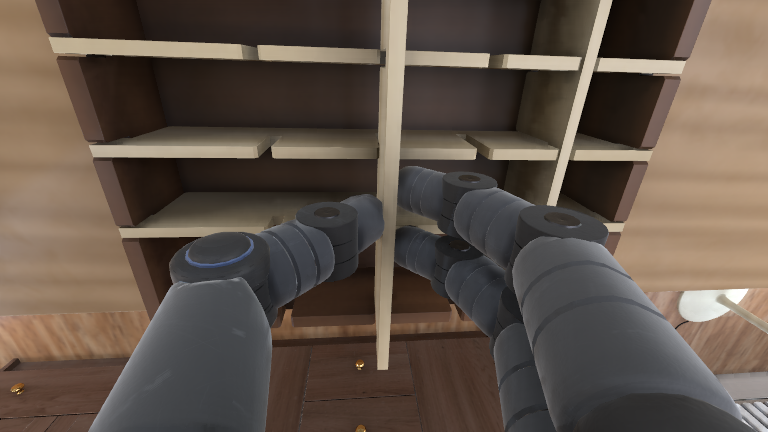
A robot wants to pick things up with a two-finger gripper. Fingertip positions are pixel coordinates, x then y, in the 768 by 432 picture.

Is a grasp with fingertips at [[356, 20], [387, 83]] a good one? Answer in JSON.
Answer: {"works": true}

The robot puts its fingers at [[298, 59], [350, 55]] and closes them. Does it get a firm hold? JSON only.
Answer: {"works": false, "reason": "too_narrow"}

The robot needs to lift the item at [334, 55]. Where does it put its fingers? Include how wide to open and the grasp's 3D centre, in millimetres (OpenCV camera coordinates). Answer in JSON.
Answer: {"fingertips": [[323, 27], [325, 85]], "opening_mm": 28, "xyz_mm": [-32, -86, 174]}

